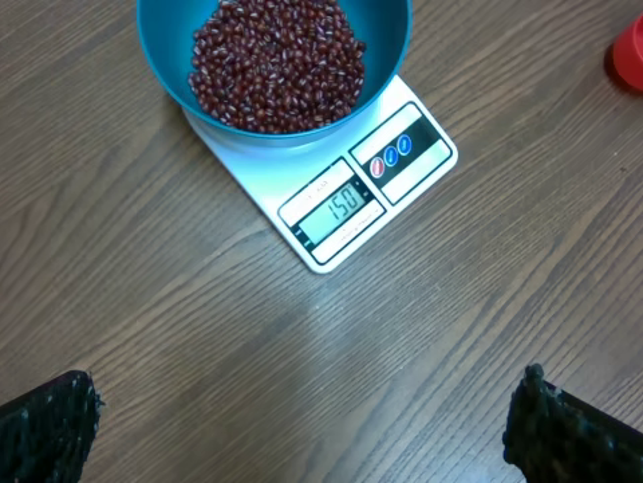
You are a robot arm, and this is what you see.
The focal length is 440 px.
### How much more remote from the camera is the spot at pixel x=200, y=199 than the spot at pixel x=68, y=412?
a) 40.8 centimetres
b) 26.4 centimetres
b

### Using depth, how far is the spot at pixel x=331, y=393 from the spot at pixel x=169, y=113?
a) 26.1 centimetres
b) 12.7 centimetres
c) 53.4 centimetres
a

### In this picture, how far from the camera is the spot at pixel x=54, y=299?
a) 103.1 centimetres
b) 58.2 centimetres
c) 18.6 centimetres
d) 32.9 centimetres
d

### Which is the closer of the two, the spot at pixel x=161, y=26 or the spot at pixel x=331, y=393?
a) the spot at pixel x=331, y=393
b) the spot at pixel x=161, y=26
b

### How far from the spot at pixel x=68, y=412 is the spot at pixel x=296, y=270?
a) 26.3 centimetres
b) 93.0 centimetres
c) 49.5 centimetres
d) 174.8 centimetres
a

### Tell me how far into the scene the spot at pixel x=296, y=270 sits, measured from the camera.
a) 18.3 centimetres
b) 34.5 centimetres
b

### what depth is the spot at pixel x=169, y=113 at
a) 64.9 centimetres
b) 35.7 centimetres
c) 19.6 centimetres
b

